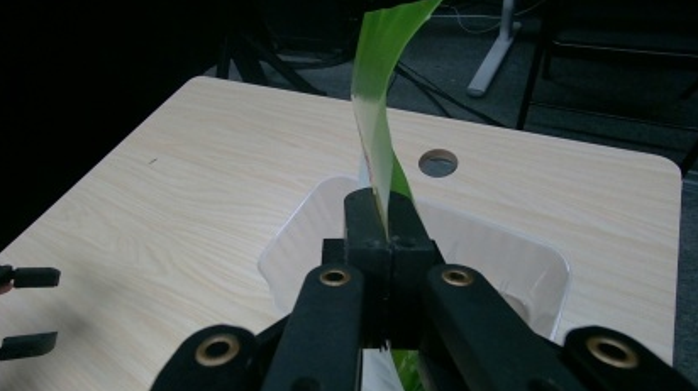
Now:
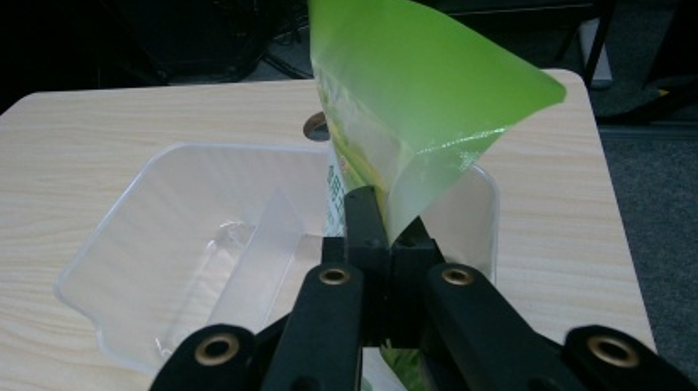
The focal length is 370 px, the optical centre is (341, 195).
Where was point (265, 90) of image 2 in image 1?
[389, 117]
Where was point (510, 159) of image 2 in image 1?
[592, 233]
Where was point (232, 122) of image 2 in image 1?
[360, 141]
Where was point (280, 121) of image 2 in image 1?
[400, 149]
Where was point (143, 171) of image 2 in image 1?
[313, 191]
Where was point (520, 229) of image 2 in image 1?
[585, 294]
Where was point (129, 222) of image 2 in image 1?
[299, 225]
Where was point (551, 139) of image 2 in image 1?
[633, 223]
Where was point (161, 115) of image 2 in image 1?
[302, 121]
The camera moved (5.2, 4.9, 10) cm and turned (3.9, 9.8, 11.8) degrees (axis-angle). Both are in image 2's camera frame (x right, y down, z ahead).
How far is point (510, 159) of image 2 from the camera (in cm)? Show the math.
Same point in image 1: (592, 233)
Lens distortion: small
Corrected for the turn = (592, 233) rotated by (-3.9, -9.8, -11.8) degrees = (514, 212)
Disparity in y = 212 - 159 = 53 px
Pixels from centre = 212 - 195 = 17 px
Depth = (focal length * move down - pixels from centre * move ahead) / disparity = (370 * 4.9 - 17 * 10) / 53 = (1813 - 170) / 53 = 1643 / 53 = 31.0 cm
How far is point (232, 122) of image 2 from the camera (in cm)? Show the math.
Same point in image 1: (360, 141)
Lens distortion: small
Corrected for the turn = (360, 141) rotated by (-3.9, -9.8, -11.8) degrees = (288, 170)
Disparity in x = 288 - 232 = 56 px
Pixels from centre = 288 - 341 = -53 px
Depth = (focal length * move right - pixels from centre * move ahead) / disparity = (370 * 5.2 - (-53) * 10) / 56 = (1924 - (-530)) / 56 = 2454 / 56 = 43.8 cm
